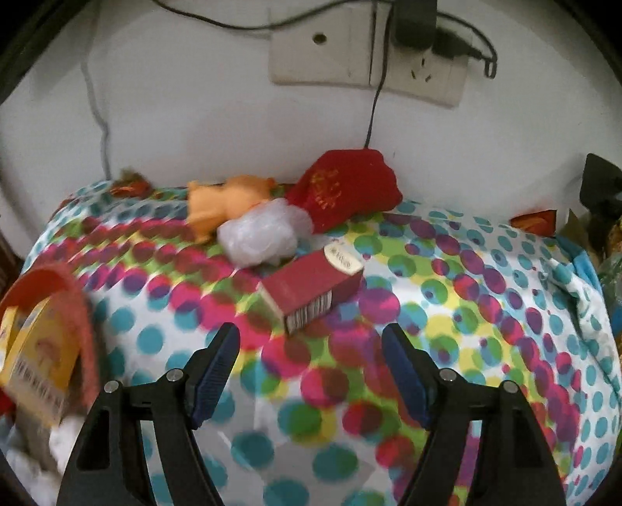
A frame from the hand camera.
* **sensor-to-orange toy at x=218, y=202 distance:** 174 mm.
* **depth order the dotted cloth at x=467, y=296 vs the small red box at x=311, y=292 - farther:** The dotted cloth.
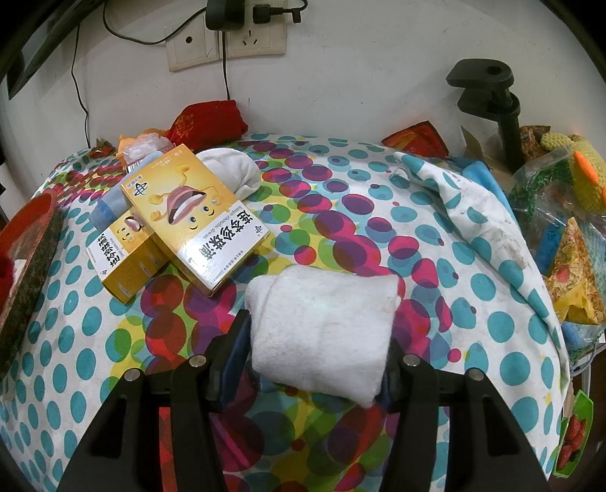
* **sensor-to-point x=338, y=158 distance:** 242 mm.
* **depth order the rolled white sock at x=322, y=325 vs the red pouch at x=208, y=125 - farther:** The red pouch.
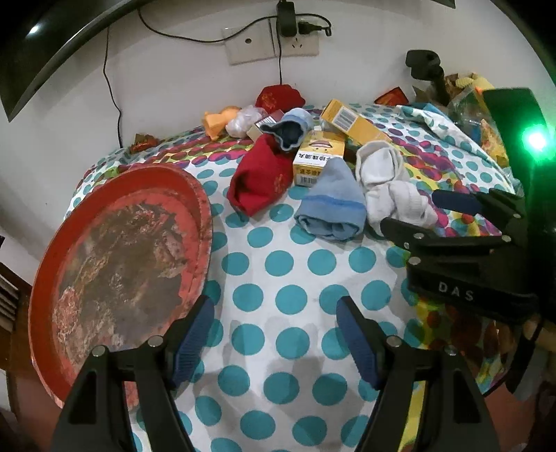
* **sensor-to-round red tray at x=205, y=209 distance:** 178 mm.
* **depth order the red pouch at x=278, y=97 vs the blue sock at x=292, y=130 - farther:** The red pouch.
